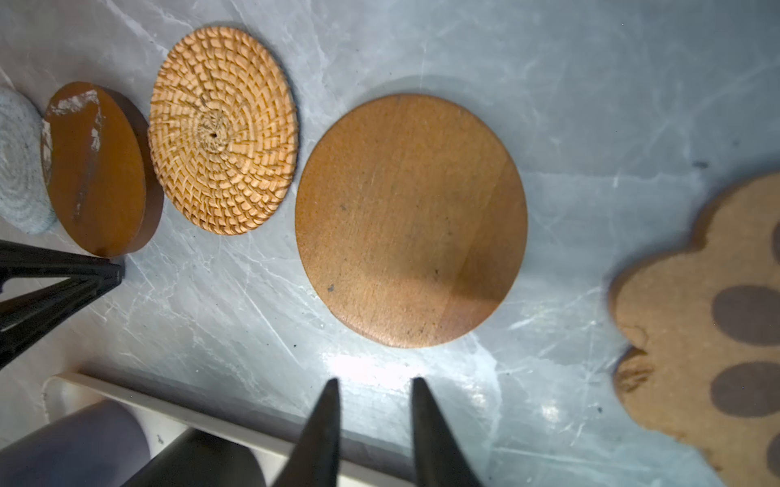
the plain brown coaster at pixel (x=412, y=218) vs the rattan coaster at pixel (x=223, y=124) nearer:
plain brown coaster
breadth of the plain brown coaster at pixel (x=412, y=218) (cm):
11
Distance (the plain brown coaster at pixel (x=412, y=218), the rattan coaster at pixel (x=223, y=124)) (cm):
12
